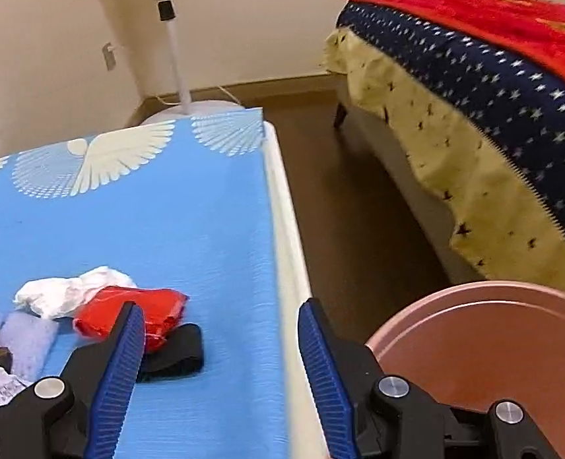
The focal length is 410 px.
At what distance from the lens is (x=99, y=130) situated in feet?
3.487

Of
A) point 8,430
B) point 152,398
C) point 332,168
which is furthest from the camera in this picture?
point 332,168

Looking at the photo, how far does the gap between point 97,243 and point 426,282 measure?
2.093 ft

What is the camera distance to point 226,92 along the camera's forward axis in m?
1.497

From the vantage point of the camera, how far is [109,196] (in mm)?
430

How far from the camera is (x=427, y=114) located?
21.87 inches

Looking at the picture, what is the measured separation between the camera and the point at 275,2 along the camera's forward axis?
1.344 m

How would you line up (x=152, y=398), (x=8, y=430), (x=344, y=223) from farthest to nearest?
(x=344, y=223) → (x=152, y=398) → (x=8, y=430)

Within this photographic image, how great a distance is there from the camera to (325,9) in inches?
54.59

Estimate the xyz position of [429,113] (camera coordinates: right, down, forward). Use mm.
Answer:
(217, -163, 546)

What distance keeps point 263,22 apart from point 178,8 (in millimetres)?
323

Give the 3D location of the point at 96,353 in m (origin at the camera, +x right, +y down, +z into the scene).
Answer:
(-0.044, 0.030, 0.087)

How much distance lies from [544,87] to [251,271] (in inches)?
12.60

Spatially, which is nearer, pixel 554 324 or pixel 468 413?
pixel 468 413

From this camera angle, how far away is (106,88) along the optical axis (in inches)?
44.46

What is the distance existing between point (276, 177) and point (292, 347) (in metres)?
0.226

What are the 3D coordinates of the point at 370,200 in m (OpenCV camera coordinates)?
(0.224, -0.071, 1.010)

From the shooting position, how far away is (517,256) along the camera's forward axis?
0.367 metres

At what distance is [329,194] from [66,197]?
2.331ft

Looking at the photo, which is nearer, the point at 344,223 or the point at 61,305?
the point at 61,305

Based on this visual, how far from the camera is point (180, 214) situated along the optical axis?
0.384 m

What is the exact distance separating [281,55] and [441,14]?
1030 mm

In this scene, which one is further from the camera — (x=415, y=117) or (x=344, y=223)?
(x=344, y=223)
